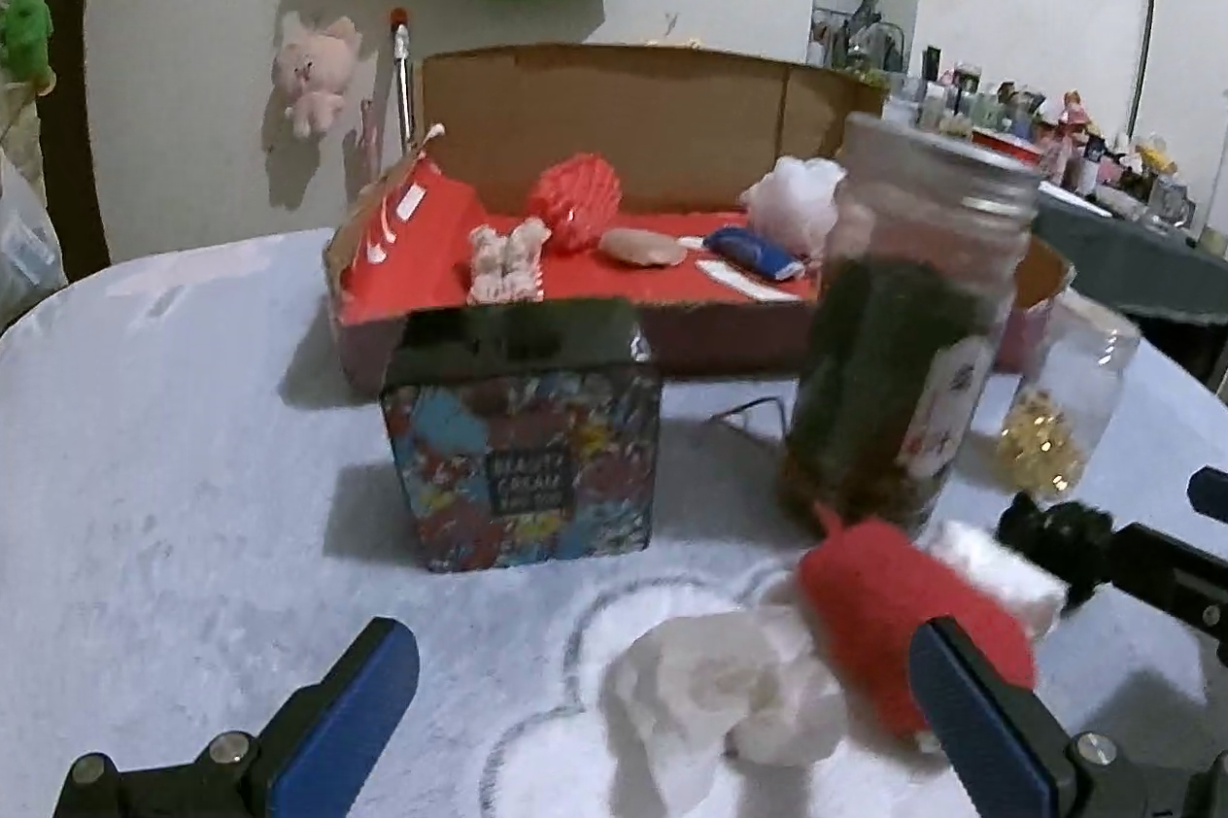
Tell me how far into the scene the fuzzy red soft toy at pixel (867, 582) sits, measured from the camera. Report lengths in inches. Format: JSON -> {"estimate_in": 5.5}
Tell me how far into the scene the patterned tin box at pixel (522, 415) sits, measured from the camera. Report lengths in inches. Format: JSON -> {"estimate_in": 5.5}
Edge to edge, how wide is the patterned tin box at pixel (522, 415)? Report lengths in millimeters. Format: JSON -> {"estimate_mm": 67}
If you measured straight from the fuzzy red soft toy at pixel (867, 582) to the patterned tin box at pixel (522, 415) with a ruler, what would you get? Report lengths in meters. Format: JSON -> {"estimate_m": 0.094}
